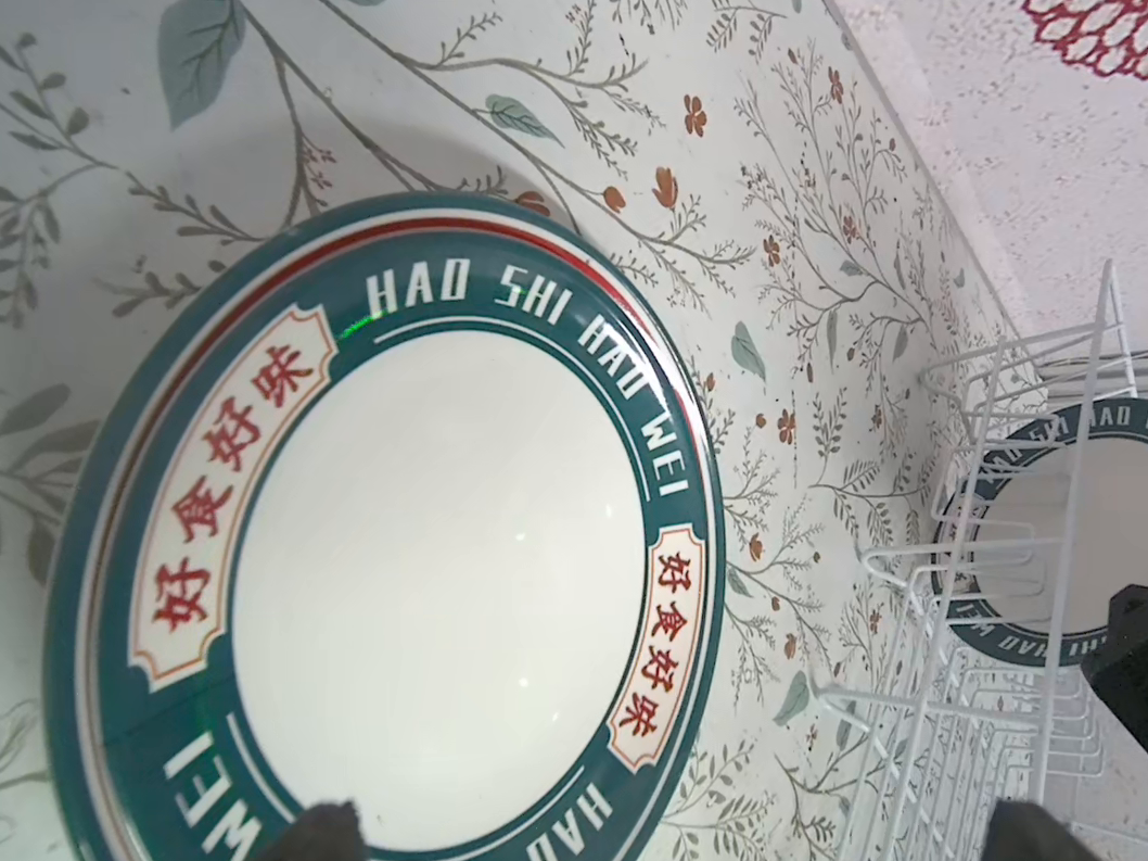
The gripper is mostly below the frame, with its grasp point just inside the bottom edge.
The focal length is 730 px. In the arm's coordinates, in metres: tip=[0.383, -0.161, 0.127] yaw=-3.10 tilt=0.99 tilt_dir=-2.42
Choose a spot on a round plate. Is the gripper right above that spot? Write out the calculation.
Round plate: pixel (384, 597)
Where the gripper would land: (279, 696)
Gap right in the picture ≈ 0.031 m
Gap up in the picture ≈ 0.017 m
Picture right, in the arm's axes = (cos(yaw), sin(yaw)) = (cos(-3.10), sin(-3.10)) = (-0.999, -0.042)
Picture up, in the arm's axes = (-sin(yaw), cos(yaw)) = (0.042, -0.999)
Move = gap right × picture right + gap up × picture up = 0.031 × (-0.999, -0.042) + 0.017 × (0.042, -0.999) = (-0.030, -0.018) m
Goal = tip + move = (0.383, -0.161) + (-0.030, -0.018) = (0.353, -0.179) m
Length of the move = √((-0.030)² + (-0.018)²) = 0.035 m
Lined up (within 0.02 m)? 0.035 ≥ 0.02, so no
